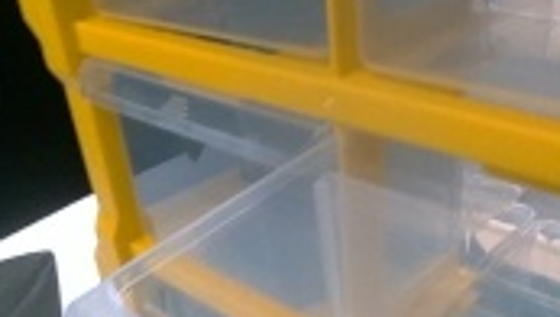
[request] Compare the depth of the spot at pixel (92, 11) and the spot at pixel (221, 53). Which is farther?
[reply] spot at pixel (92, 11)
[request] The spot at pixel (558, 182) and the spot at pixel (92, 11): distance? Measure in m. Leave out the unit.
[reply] 0.183
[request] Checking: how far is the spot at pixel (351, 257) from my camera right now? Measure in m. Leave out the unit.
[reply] 0.200
